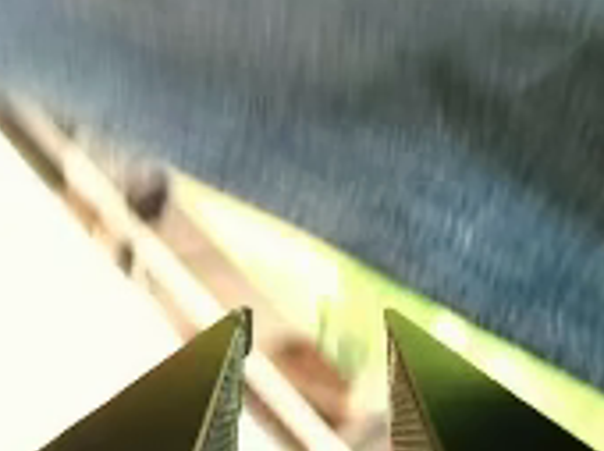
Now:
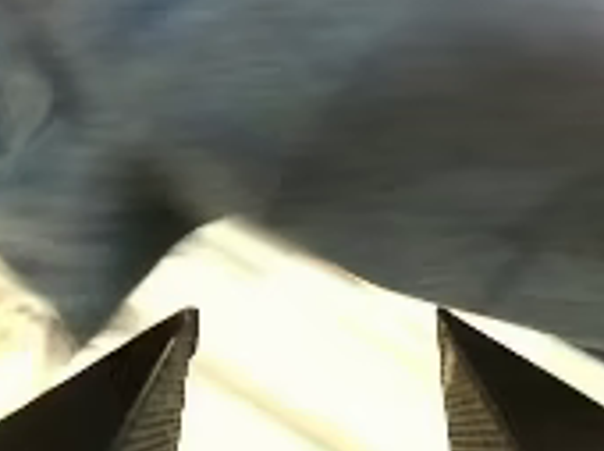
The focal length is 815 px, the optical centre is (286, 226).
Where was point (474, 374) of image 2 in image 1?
on the gripper
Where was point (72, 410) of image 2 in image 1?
on the gripper
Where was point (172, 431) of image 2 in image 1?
on the gripper
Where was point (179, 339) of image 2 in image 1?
on the gripper
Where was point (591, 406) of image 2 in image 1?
on the gripper
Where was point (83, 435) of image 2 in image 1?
on the gripper
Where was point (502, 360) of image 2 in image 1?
on the gripper
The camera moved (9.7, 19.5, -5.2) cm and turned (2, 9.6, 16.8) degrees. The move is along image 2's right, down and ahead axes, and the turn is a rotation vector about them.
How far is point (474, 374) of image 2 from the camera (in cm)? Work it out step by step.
Match in image 1: it moves with the camera, so can't triangulate
Estimated depth ≈ 13.6 cm
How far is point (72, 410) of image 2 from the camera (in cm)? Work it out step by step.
Match in image 1: it moves with the camera, so can't triangulate
Estimated depth ≈ 11.8 cm
